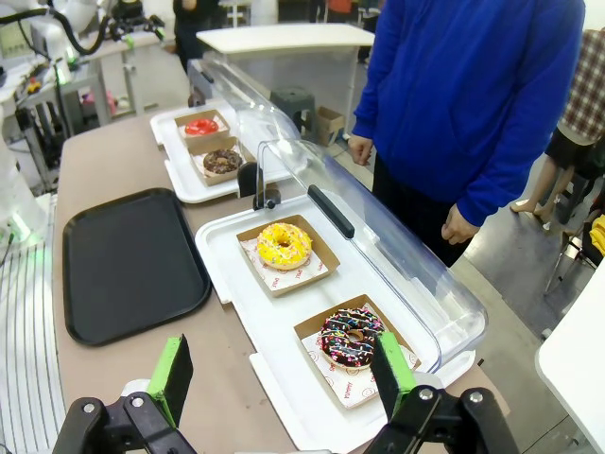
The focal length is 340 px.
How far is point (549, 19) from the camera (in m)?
0.36
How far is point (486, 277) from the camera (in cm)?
165.6
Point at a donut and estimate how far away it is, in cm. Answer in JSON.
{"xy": [285, 245], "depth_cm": 59.0}
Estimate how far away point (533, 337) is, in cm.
137.5
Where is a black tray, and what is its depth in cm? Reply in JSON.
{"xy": [135, 274], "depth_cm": 55.7}
